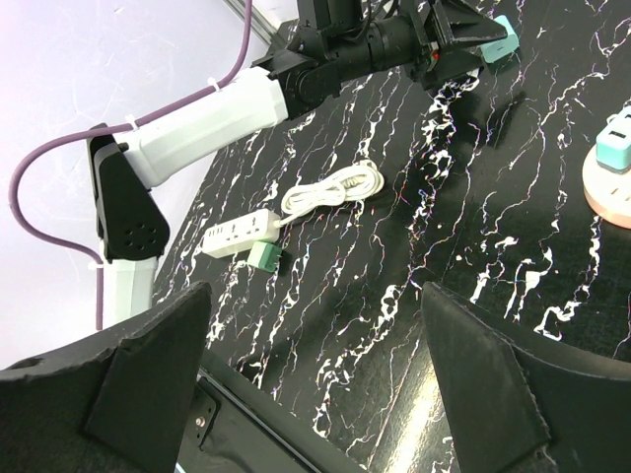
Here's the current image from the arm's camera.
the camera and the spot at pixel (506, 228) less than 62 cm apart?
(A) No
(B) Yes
B
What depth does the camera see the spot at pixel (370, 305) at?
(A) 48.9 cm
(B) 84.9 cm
A
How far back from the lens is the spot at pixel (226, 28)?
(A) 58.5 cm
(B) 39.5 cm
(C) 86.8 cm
C
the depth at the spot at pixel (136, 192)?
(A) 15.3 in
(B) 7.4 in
A
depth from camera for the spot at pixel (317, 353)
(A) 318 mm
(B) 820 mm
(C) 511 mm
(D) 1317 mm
C
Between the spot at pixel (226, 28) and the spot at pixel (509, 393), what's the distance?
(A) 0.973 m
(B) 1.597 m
A
